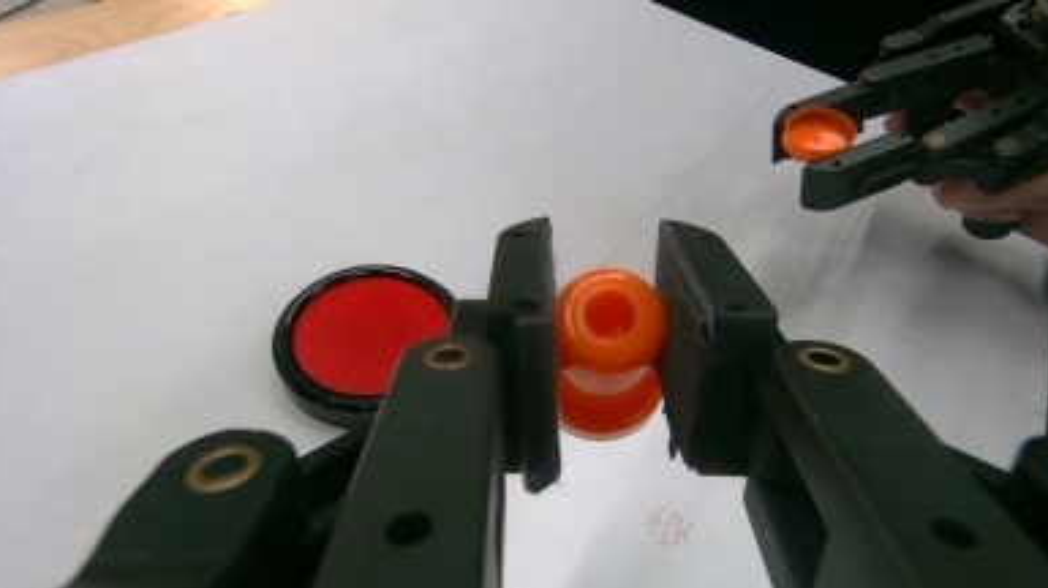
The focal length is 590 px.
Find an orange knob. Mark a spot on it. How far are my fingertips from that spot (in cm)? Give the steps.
Where the fingertips would meet: at (589, 301), depth ≈ 10.8 cm
Orange knob: at (608, 308), depth ≈ 10.2 cm
Forward = object depth − fingertip depth = 10.2 − 10.8 = -0.6 cm
Right of the fingertips ≈ 0.3 cm
Down from the fingertips ≈ 0.2 cm
Straight-line distance = √(forward² + right² + down²) = √((-0.6)² + 0.3² + 0.2²) = 0.7 cm
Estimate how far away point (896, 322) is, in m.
0.28
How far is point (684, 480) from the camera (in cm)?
21.0
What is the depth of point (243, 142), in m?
0.29
